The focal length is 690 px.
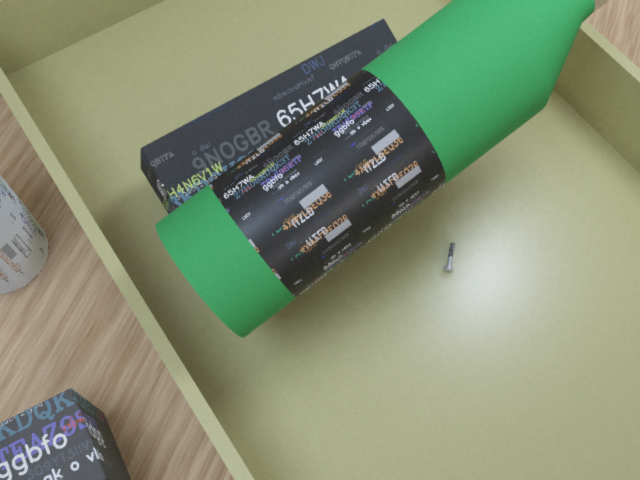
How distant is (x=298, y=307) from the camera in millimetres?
506

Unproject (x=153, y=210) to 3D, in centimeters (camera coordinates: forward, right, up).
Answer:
(54.0, -13.0, 2.3)

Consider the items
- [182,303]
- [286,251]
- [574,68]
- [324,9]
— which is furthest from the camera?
[324,9]

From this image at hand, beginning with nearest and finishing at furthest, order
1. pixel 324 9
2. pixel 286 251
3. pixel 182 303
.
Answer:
1. pixel 286 251
2. pixel 182 303
3. pixel 324 9

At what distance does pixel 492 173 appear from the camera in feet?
1.829

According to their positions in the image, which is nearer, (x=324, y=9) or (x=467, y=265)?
(x=467, y=265)

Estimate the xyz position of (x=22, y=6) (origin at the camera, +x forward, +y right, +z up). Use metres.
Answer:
(0.552, -0.238, 0.187)

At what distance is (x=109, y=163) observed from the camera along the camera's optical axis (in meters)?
0.558

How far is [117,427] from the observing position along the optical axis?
18.54 inches

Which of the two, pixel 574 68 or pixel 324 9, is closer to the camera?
pixel 574 68

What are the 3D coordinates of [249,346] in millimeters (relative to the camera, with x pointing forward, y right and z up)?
(493, -50, -76)

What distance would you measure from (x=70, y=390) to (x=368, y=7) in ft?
1.386

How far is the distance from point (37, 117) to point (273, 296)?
0.306 metres

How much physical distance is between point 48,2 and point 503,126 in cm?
38.6

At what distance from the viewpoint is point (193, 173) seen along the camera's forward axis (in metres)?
0.461

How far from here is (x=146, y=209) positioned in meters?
0.540

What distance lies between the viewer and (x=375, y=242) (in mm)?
530

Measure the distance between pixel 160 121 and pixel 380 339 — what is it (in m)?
0.258

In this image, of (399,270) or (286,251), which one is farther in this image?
(399,270)

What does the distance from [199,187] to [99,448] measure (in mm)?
174

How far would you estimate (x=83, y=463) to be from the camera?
1.281ft

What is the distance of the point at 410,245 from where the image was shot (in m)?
0.529

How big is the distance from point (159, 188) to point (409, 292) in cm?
19.6
